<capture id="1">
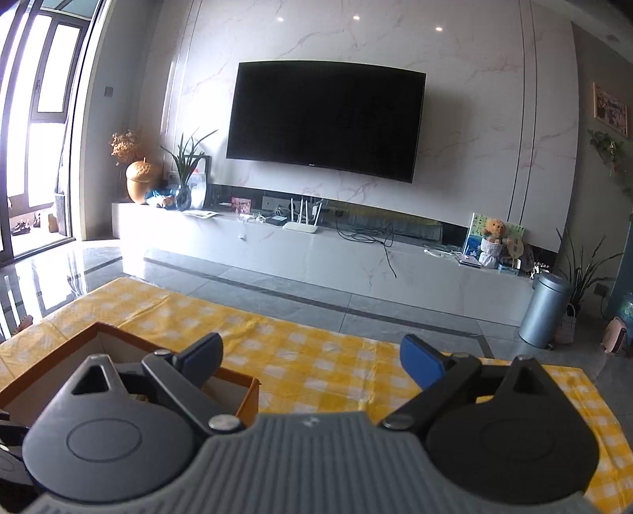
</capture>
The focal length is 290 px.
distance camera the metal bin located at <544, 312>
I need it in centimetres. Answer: 121 centimetres
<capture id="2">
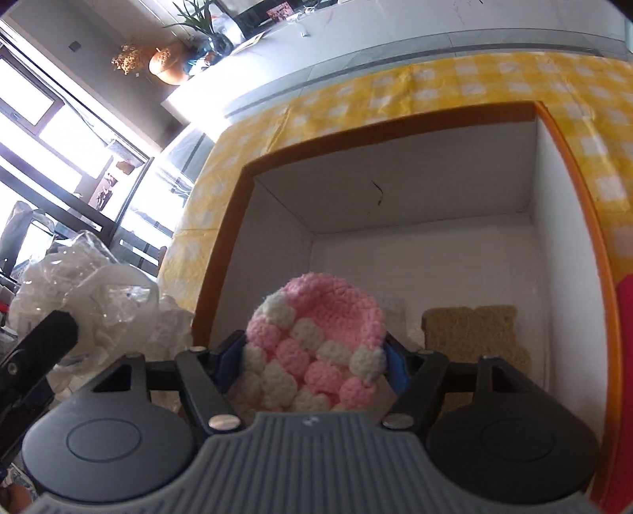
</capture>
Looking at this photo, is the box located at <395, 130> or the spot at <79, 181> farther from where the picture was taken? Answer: The spot at <79, 181>
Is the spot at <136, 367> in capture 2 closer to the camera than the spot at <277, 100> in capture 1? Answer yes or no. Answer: Yes
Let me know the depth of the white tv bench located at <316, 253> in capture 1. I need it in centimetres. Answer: 166 centimetres
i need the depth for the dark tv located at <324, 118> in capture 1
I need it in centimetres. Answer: 156 centimetres
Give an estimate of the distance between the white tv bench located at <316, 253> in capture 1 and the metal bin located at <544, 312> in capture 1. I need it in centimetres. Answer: 134 centimetres
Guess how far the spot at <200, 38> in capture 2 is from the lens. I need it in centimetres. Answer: 142 centimetres
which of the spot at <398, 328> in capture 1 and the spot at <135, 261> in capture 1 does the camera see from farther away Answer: The spot at <135, 261> in capture 1
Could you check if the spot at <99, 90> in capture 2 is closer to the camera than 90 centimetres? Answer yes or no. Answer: No
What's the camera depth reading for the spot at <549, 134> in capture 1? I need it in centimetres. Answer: 129 centimetres
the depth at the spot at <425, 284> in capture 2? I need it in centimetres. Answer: 22 centimetres
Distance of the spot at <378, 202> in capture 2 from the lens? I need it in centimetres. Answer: 23 centimetres
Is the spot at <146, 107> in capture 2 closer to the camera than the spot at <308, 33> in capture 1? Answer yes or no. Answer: No
